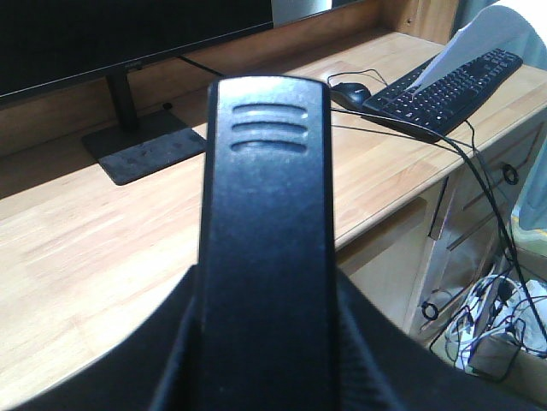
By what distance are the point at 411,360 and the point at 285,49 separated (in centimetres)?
106.0

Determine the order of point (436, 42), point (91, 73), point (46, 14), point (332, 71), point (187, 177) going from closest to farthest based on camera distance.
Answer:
point (46, 14), point (91, 73), point (187, 177), point (332, 71), point (436, 42)

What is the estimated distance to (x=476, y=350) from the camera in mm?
1155

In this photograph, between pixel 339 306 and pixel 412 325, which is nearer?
pixel 339 306

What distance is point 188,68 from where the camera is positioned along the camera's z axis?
2.999ft

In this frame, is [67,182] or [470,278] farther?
[470,278]

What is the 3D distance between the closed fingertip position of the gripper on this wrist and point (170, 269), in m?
0.43

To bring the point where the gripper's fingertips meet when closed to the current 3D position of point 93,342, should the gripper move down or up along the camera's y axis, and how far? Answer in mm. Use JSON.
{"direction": "down", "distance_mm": 136}

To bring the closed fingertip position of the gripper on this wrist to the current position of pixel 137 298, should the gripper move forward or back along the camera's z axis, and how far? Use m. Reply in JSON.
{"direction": "forward", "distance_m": 0.376}

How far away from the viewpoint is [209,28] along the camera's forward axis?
693mm

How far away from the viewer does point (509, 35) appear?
0.960 feet

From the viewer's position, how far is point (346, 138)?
0.76 meters

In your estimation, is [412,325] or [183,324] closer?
[183,324]

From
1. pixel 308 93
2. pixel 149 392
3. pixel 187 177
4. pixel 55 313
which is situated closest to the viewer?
pixel 149 392

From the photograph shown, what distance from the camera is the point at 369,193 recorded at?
634 mm

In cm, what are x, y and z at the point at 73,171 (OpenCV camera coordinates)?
(-31.8, -2.5, 71.1)

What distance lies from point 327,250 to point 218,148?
38 millimetres

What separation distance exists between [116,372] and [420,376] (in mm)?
50

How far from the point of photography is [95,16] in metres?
0.58

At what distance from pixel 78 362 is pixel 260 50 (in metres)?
0.80

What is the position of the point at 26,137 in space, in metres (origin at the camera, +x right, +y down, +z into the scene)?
(-0.428, -0.089, 0.769)

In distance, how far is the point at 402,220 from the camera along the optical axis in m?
0.68

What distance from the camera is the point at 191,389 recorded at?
87 mm

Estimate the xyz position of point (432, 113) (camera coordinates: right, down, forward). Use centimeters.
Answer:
(30.9, -13.3, 76.8)

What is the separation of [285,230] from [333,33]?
3.751 feet

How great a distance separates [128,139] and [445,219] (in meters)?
0.64

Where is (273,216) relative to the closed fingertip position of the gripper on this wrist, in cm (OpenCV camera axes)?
(0.2, -2.3, -1.9)
